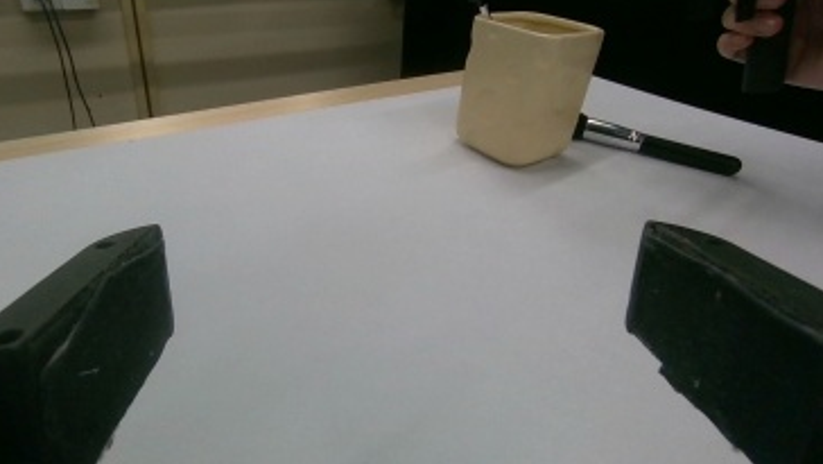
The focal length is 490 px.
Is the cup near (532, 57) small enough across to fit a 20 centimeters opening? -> Yep.
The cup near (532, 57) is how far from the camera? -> About 36 centimeters.
